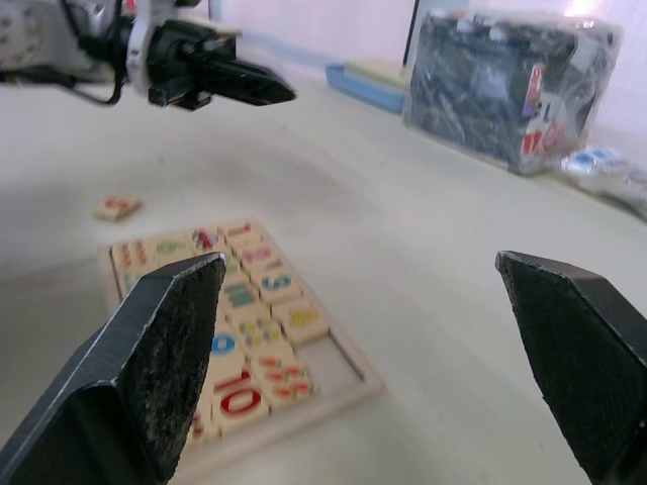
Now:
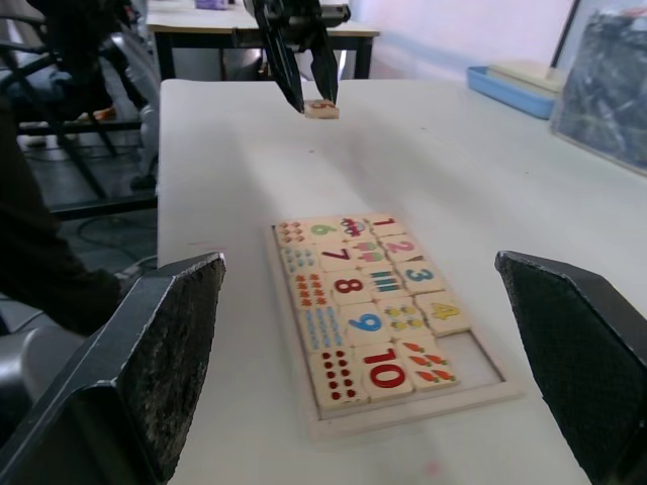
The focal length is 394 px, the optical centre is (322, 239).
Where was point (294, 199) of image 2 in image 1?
[139, 215]
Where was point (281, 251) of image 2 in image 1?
[119, 278]
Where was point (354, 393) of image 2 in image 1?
[201, 429]
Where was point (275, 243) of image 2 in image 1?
[112, 270]
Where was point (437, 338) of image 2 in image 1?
[295, 349]
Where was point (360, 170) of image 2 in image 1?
[216, 176]
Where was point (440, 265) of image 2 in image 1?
[299, 268]
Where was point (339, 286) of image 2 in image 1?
hidden
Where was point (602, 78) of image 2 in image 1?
[439, 74]
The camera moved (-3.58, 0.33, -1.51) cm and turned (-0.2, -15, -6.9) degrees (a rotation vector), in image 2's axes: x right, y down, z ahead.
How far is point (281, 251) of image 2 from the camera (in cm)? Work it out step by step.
Match in image 1: (119, 278)
Lens distortion: small
Without the rotation = (119, 278) rotated by (0.2, 15, 6.9) degrees = (233, 257)
Disparity in x = 233 − 281 = -48 px
Pixels from centre = 233 − 322 = -89 px
Depth = (focal length × move right − pixels from centre × move ahead) / disparity = (394 × (-3.58) − (-89) × (-1.51)) / (-48) = (-1410.52 − 134.39) / (-48) = -1544.91 / (-48) = 32.2 cm
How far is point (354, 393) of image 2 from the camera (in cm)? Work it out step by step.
Match in image 1: (201, 429)
Lens distortion: small
Without the rotation = (201, 429) rotated by (0.2, 15, 6.9) degrees = (287, 409)
Disparity in x = 287 − 354 = -67 px
Pixels from centre = 287 − 322 = -35 px
Depth = (focal length × move right − pixels from centre × move ahead) / disparity = (394 × (-3.58) − (-35) × (-1.51)) / (-67) = (-1410.52 − 52.85) / (-67) = -1463.37 / (-67) = 21.8 cm
